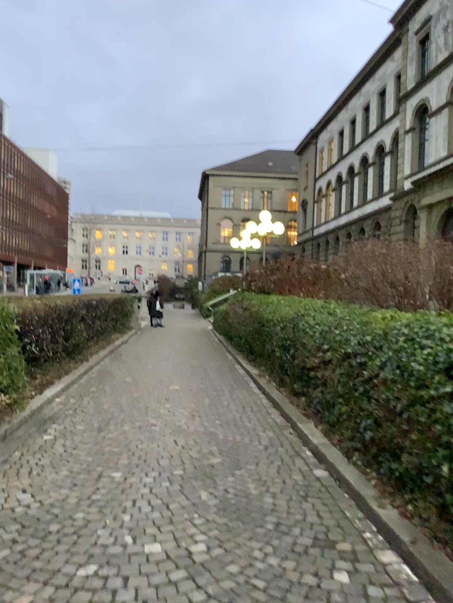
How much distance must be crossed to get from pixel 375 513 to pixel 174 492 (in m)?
1.37

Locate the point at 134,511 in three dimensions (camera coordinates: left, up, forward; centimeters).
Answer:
(59, -141, 325)

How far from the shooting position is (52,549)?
279 centimetres

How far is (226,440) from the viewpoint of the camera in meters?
4.80

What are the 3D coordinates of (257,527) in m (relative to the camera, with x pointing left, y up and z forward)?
(-0.19, -1.43, 3.06)

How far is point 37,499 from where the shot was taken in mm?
3453

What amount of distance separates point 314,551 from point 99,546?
1.21 metres

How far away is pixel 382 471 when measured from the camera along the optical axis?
141 inches

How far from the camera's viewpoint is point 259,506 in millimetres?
3361

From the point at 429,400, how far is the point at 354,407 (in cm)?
116

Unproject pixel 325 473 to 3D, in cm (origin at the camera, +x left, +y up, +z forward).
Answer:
(-80, -143, 400)

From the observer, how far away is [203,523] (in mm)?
3098

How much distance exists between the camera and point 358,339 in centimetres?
464

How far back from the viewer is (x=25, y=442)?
15.5 feet

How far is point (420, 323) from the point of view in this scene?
166 inches
